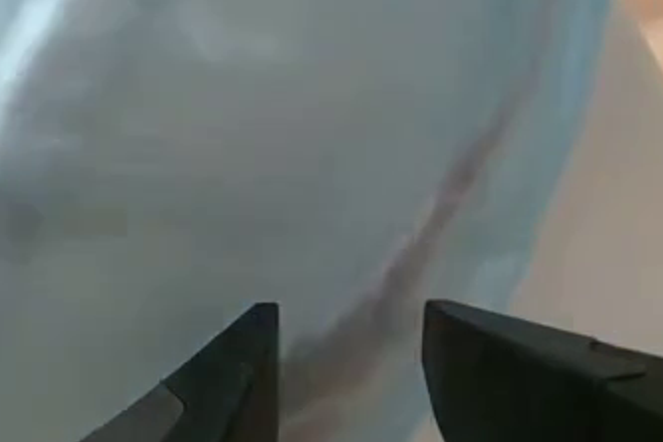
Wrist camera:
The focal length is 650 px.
What's the fingertip-to-target distance if the target is the pale-blue bag at [148, 152] (mm)?
Answer: 44
